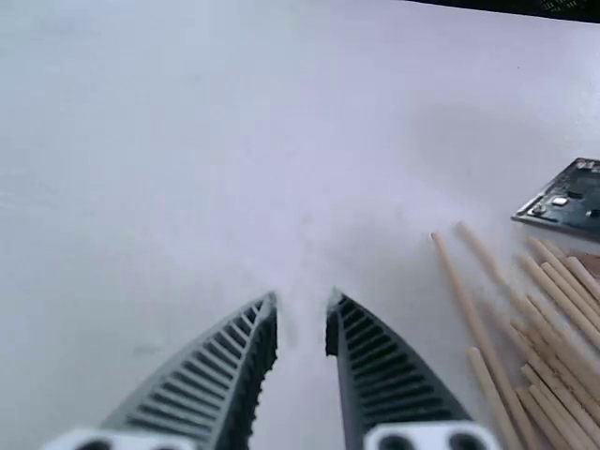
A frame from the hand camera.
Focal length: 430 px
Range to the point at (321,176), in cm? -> Around 25.5 cm.
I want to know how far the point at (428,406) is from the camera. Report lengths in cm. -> Around 8.9 cm.
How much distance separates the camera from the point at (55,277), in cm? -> Around 22.6 cm.
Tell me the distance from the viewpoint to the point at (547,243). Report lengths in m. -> Around 0.228 m.
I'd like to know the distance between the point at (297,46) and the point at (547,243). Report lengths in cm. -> Around 21.3 cm.
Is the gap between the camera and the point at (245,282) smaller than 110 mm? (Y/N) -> N.
